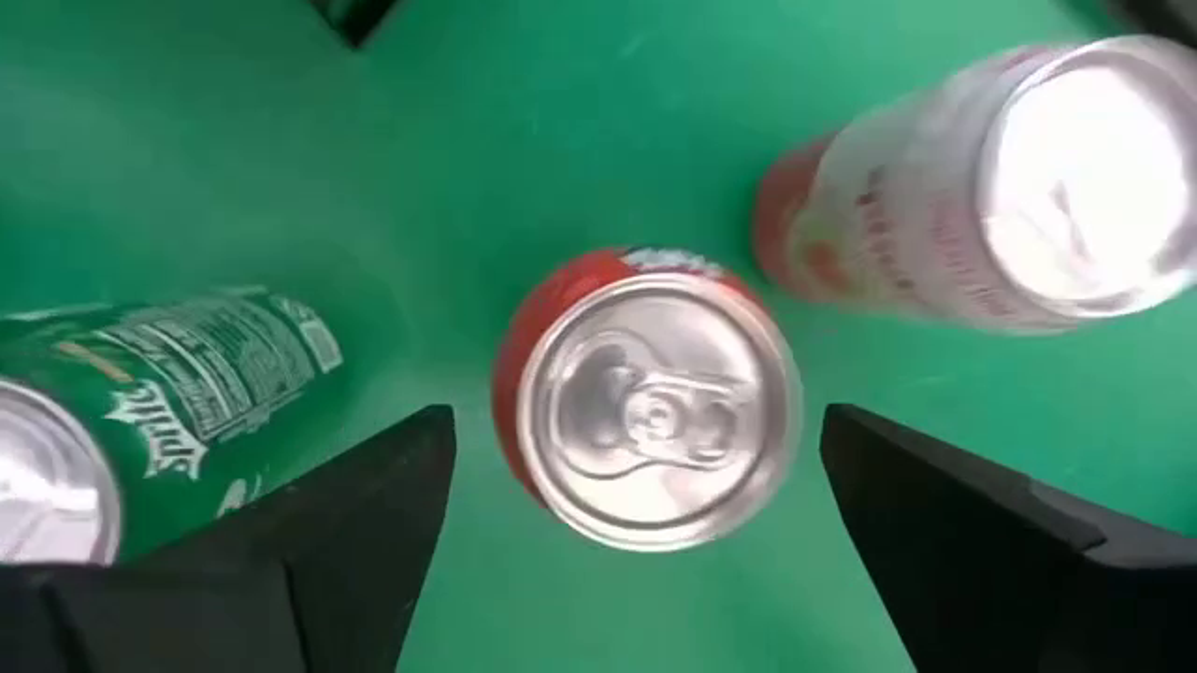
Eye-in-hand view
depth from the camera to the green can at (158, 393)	12 cm
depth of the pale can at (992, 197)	12 cm
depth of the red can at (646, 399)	11 cm
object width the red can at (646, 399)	6 cm
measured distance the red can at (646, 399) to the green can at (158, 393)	10 cm
